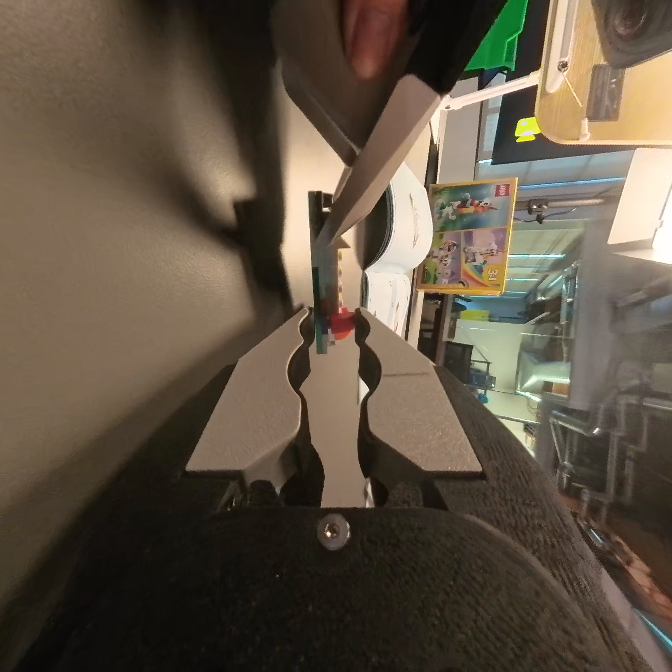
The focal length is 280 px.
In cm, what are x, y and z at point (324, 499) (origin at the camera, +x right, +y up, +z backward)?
(-0.9, -13.1, -22.5)

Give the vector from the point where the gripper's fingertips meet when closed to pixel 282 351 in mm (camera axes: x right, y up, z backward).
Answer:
(-19, -19, 51)

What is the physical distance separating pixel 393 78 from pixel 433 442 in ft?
0.375

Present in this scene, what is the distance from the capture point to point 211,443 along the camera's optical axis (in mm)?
70

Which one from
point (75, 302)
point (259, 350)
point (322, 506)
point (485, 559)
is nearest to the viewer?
point (485, 559)

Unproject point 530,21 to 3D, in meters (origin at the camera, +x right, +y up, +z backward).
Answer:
(0.825, 1.332, -1.196)

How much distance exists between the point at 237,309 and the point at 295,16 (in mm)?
97

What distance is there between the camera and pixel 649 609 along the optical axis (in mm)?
2640

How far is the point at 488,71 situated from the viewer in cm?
129.3

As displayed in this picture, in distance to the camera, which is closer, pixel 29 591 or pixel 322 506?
pixel 29 591

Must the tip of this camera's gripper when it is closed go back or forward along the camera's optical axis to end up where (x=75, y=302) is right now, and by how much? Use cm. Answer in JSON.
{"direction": "back", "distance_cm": 8.6}

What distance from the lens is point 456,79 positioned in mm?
86

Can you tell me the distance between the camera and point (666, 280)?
317.7cm

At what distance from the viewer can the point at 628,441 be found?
143.94 inches

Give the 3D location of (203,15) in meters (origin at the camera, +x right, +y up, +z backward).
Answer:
(-0.041, 0.100, -0.088)

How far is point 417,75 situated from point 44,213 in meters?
0.105

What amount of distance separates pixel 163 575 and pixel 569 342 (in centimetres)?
620.0

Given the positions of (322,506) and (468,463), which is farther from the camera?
(322,506)

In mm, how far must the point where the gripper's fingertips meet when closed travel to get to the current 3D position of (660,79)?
569

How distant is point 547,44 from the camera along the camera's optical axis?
1.228 ft

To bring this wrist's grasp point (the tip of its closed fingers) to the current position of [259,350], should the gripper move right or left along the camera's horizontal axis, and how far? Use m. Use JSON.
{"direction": "left", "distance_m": 0.028}

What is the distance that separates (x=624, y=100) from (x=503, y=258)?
0.229 meters

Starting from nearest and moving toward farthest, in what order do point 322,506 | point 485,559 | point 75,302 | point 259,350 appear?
point 485,559 → point 75,302 → point 259,350 → point 322,506

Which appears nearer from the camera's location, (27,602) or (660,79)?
(27,602)

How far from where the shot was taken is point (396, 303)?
34.6 cm

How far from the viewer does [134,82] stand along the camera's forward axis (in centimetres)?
7.3

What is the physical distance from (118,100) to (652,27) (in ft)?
0.637
